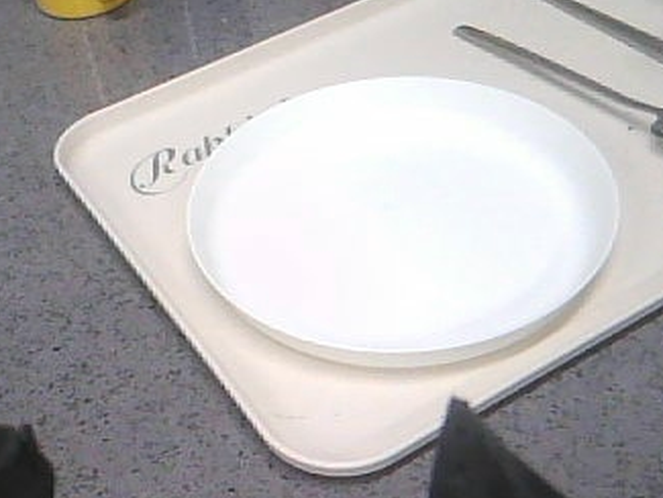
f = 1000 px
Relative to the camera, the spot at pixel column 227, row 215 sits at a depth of 456 mm.
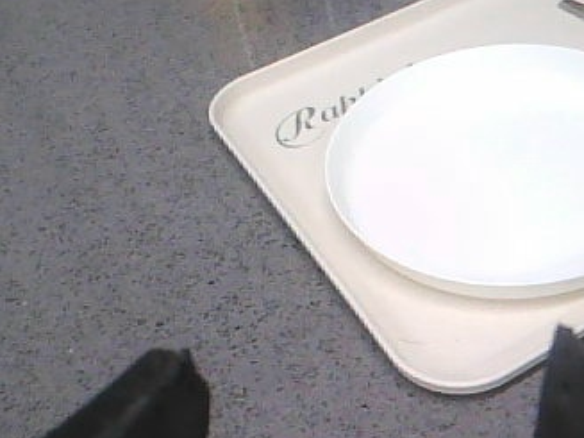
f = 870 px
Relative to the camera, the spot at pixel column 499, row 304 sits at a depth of 378 mm.
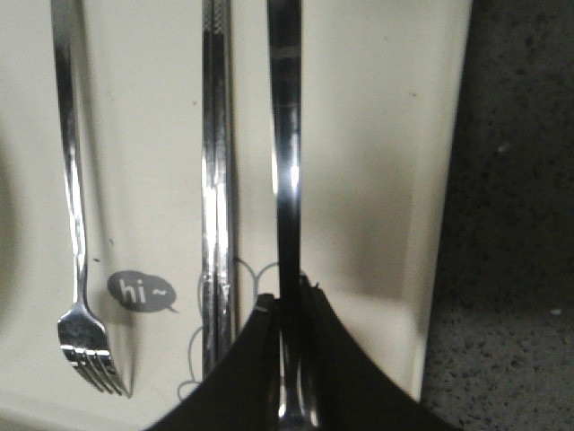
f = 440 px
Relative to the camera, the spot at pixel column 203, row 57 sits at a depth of 156 mm.
